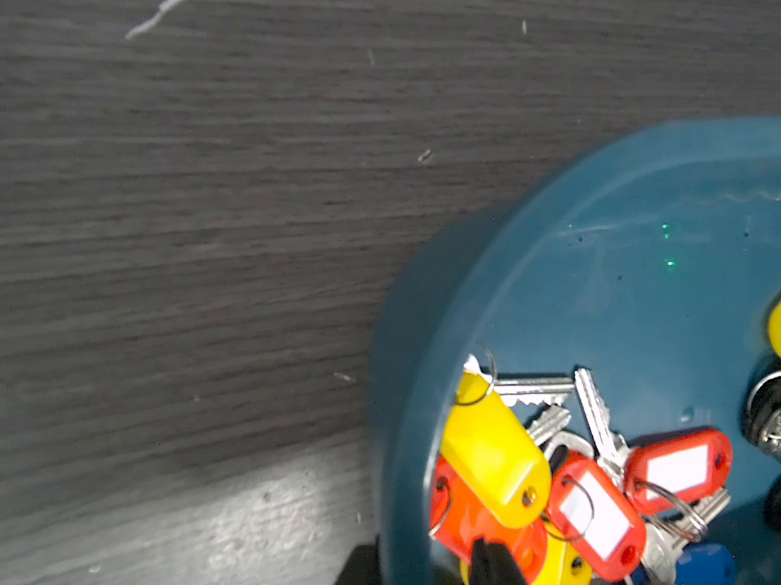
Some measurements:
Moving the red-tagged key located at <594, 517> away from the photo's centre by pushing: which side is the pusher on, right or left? left
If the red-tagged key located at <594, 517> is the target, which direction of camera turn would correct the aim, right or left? right
